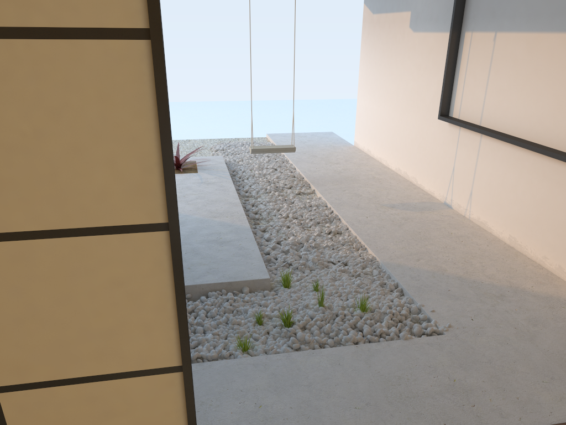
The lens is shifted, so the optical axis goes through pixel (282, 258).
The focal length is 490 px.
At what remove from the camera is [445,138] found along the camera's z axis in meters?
4.50

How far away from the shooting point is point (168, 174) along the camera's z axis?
678mm

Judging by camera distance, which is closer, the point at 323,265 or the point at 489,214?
the point at 323,265

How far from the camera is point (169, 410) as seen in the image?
2.85 ft

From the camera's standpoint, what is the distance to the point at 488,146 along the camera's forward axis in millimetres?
3886

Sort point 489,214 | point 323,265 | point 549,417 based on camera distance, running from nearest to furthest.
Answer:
point 549,417
point 323,265
point 489,214

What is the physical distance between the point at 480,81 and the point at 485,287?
181cm

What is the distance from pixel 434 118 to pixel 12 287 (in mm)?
4589

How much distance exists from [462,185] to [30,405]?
4.12 meters

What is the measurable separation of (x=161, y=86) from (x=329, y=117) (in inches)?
530

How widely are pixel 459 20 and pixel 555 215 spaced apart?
191cm

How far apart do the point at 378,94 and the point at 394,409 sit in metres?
4.71

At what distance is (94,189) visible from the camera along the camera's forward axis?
68cm

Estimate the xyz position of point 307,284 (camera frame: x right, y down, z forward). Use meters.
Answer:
(0.16, 0.16, 3.16)

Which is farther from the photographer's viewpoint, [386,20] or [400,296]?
[386,20]

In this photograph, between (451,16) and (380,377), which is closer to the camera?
(380,377)

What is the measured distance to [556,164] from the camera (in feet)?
10.5

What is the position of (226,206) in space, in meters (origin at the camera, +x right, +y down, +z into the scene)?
(-0.50, -0.46, 4.30)

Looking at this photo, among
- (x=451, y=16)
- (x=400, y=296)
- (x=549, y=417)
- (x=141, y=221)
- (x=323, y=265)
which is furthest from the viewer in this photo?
(x=451, y=16)

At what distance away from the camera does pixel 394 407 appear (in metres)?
2.10

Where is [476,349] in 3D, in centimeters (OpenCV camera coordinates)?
(99, 46, 249)

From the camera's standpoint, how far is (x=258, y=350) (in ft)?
8.24

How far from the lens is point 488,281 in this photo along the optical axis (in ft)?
10.4
